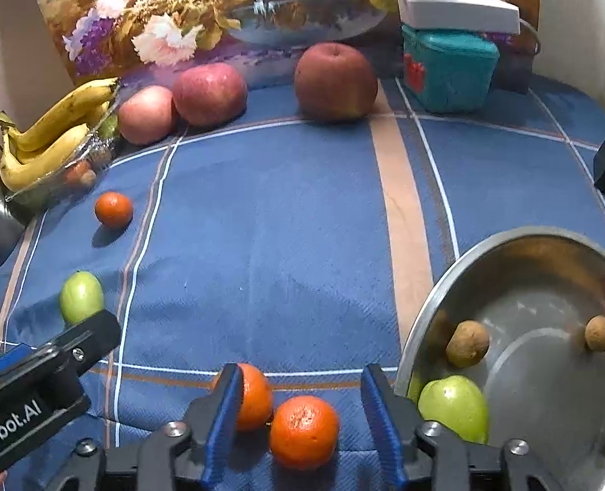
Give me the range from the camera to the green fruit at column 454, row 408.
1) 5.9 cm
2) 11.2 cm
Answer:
2)
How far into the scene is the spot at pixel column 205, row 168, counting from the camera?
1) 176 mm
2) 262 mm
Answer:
2)
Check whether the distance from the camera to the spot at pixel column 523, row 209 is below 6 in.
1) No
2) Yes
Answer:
1)
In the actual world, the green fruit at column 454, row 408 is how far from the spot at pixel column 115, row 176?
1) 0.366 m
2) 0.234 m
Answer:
1)
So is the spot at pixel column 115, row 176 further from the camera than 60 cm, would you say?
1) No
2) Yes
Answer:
1)
